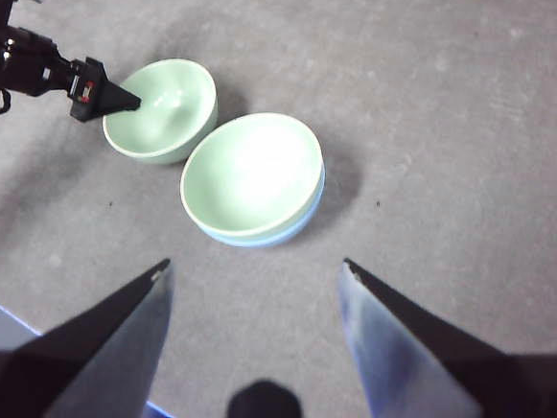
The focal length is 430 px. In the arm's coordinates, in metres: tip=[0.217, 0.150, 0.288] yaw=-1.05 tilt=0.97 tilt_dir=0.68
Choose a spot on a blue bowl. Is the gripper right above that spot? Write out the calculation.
Blue bowl: at (293, 230)
Where the gripper would land: (329, 408)
Offset right in the image ~ -0.016 m
Offset up in the image ~ 0.136 m
Image right, in the arm's axes = (cos(yaw), sin(yaw)) = (cos(-1.05), sin(-1.05)) = (0.498, -0.867)
Image up, in the arm's axes = (-sin(yaw), cos(yaw)) = (0.867, 0.498)
Move = offset right * image right + offset up * image up = -0.016 * (0.498, -0.867) + 0.136 * (0.867, 0.498) = (0.110, 0.082) m
New position = tip + move = (0.217, 0.150) + (0.110, 0.082) = (0.327, 0.232) m
Length of the move = sqrt(0.110**2 + 0.082**2) = 0.137 m
Lined up (within 0.02 m)? 0.137 >= 0.02, so no
